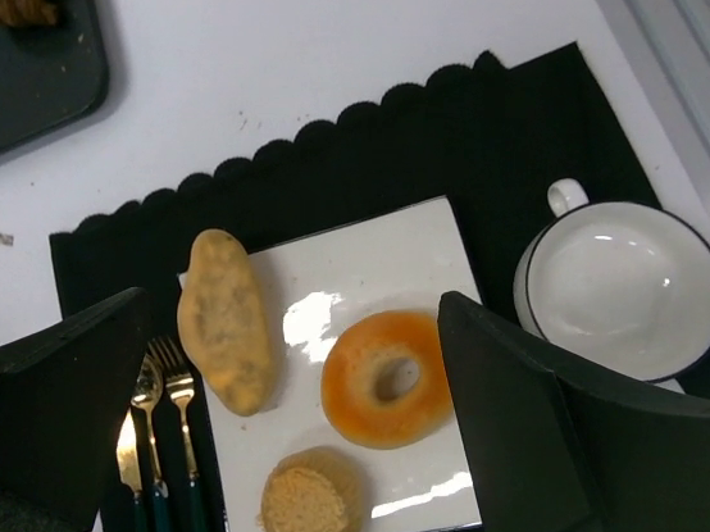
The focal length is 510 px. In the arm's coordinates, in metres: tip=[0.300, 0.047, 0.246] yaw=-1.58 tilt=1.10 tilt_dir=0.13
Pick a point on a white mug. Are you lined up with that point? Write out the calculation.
White mug: pixel (614, 286)
Spot straight below the gripper: (382, 325)
Error right in the picture ≈ 0.146 m
Error up in the picture ≈ 0.024 m
Picture right, in the arm's axes = (cos(yaw), sin(yaw)) = (cos(-1.58), sin(-1.58)) = (-0.009, -1.000)
Picture up, in the arm's axes = (-sin(yaw), cos(yaw)) = (1.000, -0.009)
Move = error right × picture right + error up × picture up = 0.146 × (-0.009, -1.000) + 0.024 × (1.000, -0.009) = (0.023, -0.146) m
Goal = tip + move = (0.300, 0.047) + (0.023, -0.146) = (0.323, -0.099) m
Length of the move = √(0.023² + (-0.146)²) = 0.148 m
Lined up (within 0.02 m)? 0.148 ≥ 0.02, so no
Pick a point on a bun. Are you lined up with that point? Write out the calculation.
Bun: pixel (309, 501)
Spot straight below the gripper: (382, 325)
Error right in the picture ≈ -0.047 m
Error up in the picture ≈ -0.108 m
Picture right, in the arm's axes = (cos(yaw), sin(yaw)) = (cos(-1.58), sin(-1.58)) = (-0.009, -1.000)
Picture up, in the arm's axes = (-sin(yaw), cos(yaw)) = (1.000, -0.009)
Move = error right × picture right + error up × picture up = -0.047 × (-0.009, -1.000) + (-0.108) × (1.000, -0.009) = (-0.108, 0.048) m
Goal = tip + move = (0.300, 0.047) + (-0.108, 0.048) = (0.192, 0.095) m
Length of the move = √((-0.108)² + 0.048²) = 0.118 m
Lined up (within 0.02 m)? 0.118 ≥ 0.02, so no
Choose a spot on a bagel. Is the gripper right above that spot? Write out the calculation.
Bagel: pixel (387, 377)
Spot straight below the gripper: (382, 325)
Error right in the picture ≈ 0.001 m
Error up in the picture ≈ -0.033 m
Picture right, in the arm's axes = (cos(yaw), sin(yaw)) = (cos(-1.58), sin(-1.58)) = (-0.009, -1.000)
Picture up, in the arm's axes = (-sin(yaw), cos(yaw)) = (1.000, -0.009)
Move = error right × picture right + error up × picture up = 0.001 × (-0.009, -1.000) + (-0.033) × (1.000, -0.009) = (-0.033, -0.001) m
Goal = tip + move = (0.300, 0.047) + (-0.033, -0.001) = (0.267, 0.046) m
Length of the move = √((-0.033)² + (-0.001)²) = 0.033 m
Lined up (within 0.02 m)? 0.033 ≥ 0.02, so no
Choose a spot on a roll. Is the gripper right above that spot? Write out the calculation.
Roll: pixel (224, 321)
Spot straight below the gripper: (382, 325)
Error right in the picture ≈ -0.106 m
Error up in the picture ≈ 0.003 m
Picture right, in the arm's axes = (cos(yaw), sin(yaw)) = (cos(-1.58), sin(-1.58)) = (-0.009, -1.000)
Picture up, in the arm's axes = (-sin(yaw), cos(yaw)) = (1.000, -0.009)
Move = error right × picture right + error up × picture up = -0.106 × (-0.009, -1.000) + 0.003 × (1.000, -0.009) = (0.004, 0.106) m
Goal = tip + move = (0.300, 0.047) + (0.004, 0.106) = (0.304, 0.153) m
Length of the move = √(0.004² + 0.106²) = 0.106 m
Lined up (within 0.02 m)? 0.106 ≥ 0.02, so no
